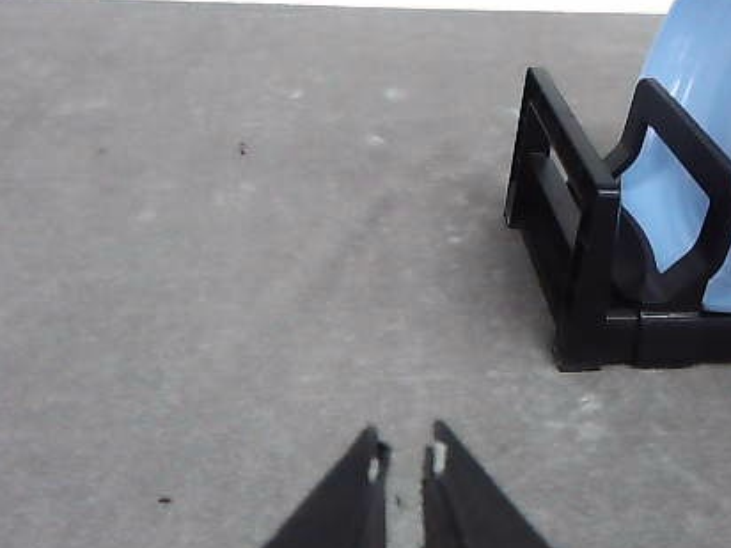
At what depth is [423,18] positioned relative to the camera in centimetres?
67.8

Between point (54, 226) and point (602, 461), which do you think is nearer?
point (602, 461)

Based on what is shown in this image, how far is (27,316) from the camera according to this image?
0.33 metres

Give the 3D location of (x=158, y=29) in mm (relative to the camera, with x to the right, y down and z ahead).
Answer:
(-158, -189, 627)

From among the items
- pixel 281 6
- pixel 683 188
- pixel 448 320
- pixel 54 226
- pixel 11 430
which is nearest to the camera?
pixel 11 430

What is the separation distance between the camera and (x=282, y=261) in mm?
367

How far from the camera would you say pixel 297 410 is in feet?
0.95

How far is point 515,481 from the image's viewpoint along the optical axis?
0.864 ft

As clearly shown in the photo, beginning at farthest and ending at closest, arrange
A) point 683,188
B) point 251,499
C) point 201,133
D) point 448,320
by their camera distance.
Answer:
point 201,133 → point 683,188 → point 448,320 → point 251,499

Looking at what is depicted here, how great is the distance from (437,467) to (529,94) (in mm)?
286

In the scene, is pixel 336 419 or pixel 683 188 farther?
pixel 683 188

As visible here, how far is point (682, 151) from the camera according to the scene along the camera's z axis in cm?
32.0

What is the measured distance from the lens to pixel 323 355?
0.31m

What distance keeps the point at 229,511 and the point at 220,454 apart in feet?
0.08

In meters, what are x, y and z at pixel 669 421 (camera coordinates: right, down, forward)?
(0.110, 0.053, 0.288)

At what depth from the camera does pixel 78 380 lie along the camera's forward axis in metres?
0.30

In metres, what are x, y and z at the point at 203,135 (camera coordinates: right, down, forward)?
(-0.094, -0.081, 0.474)

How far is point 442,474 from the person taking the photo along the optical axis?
107 millimetres

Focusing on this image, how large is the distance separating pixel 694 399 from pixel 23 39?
524mm

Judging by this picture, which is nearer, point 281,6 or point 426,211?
point 426,211

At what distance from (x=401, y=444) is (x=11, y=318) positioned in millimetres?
166

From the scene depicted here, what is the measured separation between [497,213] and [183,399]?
19.2 cm

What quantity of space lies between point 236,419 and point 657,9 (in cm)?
59.7
